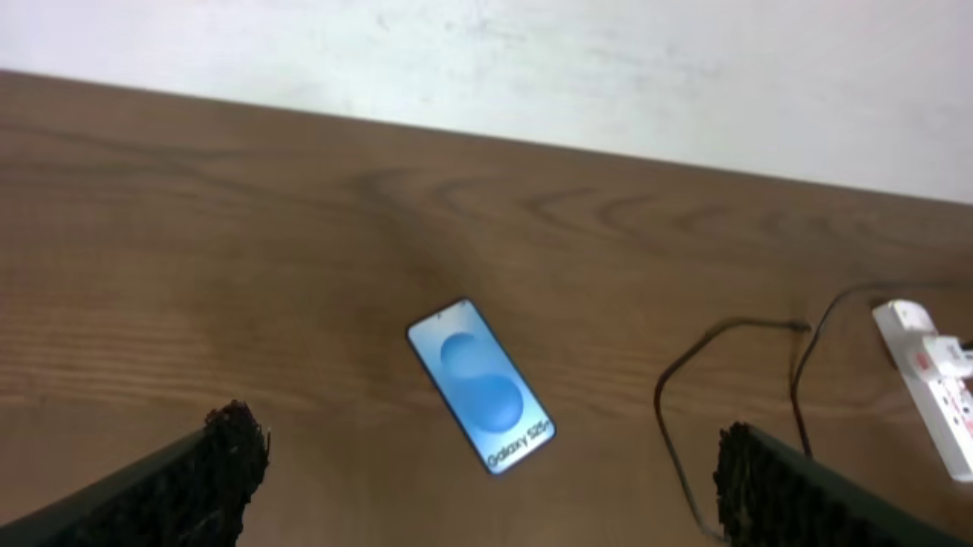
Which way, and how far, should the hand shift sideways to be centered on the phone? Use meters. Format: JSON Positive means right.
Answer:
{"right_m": 0.011}
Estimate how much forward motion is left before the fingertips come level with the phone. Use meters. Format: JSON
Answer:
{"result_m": 0.273}
